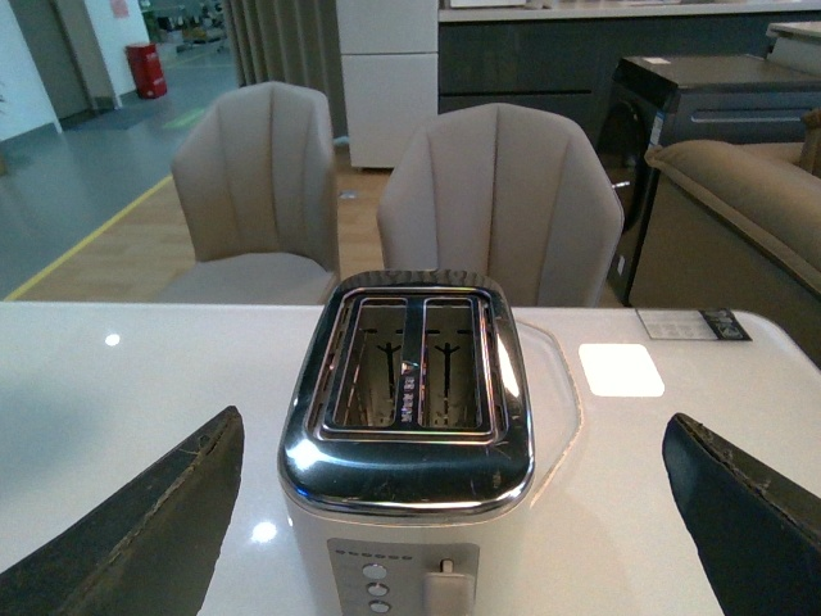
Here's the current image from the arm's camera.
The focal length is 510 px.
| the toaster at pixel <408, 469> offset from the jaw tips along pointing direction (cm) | 12.4 |
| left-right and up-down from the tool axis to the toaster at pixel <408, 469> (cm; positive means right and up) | (-1.0, -14.4) |
